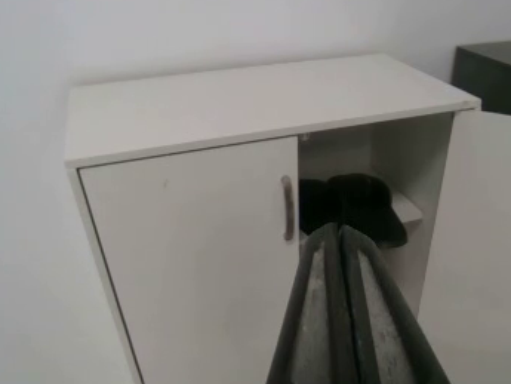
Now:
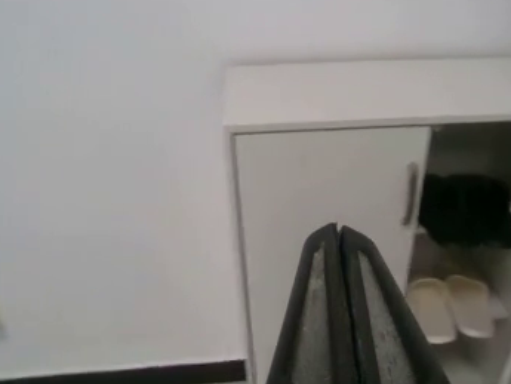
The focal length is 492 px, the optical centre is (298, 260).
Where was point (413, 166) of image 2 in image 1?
[286, 179]
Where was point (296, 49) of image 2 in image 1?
[148, 63]
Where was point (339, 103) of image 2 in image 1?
[197, 119]
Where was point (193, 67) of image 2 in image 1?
[29, 91]
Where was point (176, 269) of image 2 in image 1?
[52, 315]
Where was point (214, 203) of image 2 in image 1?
[83, 238]
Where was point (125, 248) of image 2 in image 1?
out of view
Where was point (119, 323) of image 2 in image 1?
out of view
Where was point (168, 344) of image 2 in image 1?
out of view
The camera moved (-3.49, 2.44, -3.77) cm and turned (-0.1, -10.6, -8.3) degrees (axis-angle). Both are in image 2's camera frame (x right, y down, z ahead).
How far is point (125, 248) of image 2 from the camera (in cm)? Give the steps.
In image 1: out of view, so can't triangulate
Depth by eye ≈ 85.8 cm
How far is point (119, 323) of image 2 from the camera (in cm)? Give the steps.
In image 1: out of view, so can't triangulate
Depth by eye ≈ 95.6 cm
